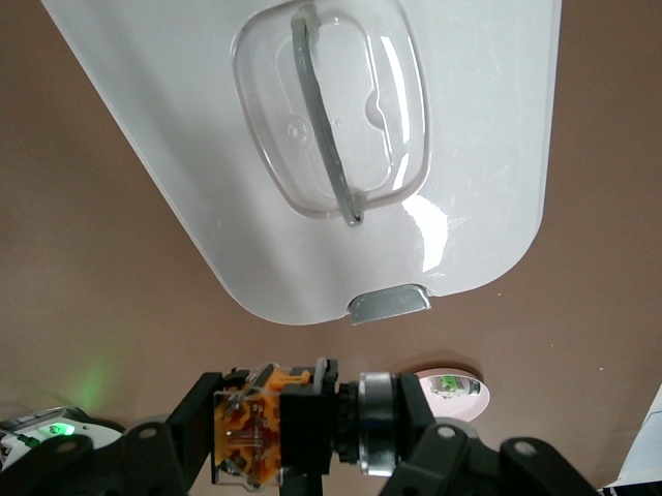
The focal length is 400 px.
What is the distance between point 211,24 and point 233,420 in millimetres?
179

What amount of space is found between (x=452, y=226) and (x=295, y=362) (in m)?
0.407

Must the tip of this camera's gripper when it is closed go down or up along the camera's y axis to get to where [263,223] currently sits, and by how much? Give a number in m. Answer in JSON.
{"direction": "up", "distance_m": 0.082}

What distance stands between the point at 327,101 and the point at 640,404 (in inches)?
34.63

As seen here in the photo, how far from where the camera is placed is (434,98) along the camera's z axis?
220 mm

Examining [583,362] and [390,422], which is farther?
[583,362]

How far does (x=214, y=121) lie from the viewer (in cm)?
22.4

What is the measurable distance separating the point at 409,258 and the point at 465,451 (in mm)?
194

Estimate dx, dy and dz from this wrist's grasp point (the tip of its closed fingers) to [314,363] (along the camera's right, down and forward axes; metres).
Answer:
(-0.019, 0.107, 0.449)

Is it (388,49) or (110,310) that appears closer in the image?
(388,49)

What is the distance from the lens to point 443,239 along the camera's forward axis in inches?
11.11

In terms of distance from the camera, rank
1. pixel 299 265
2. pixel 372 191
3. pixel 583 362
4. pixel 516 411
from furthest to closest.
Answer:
pixel 516 411 → pixel 583 362 → pixel 299 265 → pixel 372 191

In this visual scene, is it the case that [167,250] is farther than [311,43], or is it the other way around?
[167,250]

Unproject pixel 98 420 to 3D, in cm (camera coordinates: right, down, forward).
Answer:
(-40.4, 28.8, 68.1)

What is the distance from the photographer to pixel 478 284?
31.1cm

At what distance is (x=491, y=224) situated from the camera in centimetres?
27.5

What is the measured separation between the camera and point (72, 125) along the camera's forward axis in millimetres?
370

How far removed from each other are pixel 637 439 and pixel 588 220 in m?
0.682

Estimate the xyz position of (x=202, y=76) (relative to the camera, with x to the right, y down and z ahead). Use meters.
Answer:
(-0.069, -0.092, 0.208)

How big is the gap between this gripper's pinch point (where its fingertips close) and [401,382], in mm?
42

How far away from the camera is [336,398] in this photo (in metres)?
0.138

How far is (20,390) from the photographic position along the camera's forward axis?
61.9cm

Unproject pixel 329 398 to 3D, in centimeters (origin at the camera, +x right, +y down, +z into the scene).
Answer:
(-0.2, 4.8, 13.3)

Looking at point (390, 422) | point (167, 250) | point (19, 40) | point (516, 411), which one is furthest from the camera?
point (516, 411)

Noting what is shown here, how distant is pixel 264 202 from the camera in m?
0.259

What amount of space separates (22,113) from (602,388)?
917 mm

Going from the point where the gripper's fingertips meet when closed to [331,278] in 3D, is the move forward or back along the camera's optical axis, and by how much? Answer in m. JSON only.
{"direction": "forward", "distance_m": 0.138}
